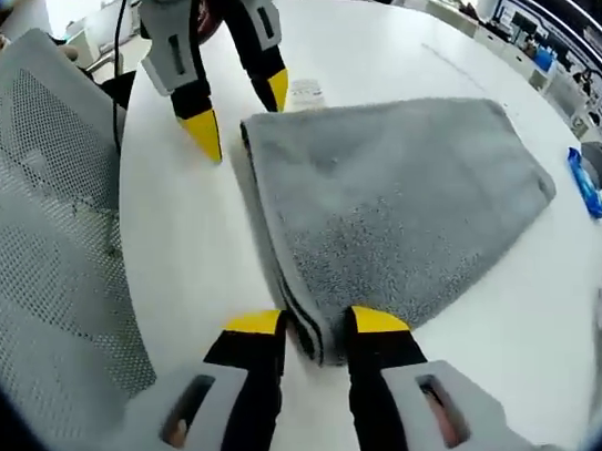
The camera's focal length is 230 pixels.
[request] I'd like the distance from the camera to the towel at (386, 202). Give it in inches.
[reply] 5.9 in
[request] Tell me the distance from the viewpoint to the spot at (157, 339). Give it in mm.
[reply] 113 mm
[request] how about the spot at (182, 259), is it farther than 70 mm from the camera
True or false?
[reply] true
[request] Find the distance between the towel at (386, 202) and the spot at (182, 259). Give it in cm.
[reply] 14.0 cm
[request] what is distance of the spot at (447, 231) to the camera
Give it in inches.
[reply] 5.7 in
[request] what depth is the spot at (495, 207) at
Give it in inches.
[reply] 6.1 in
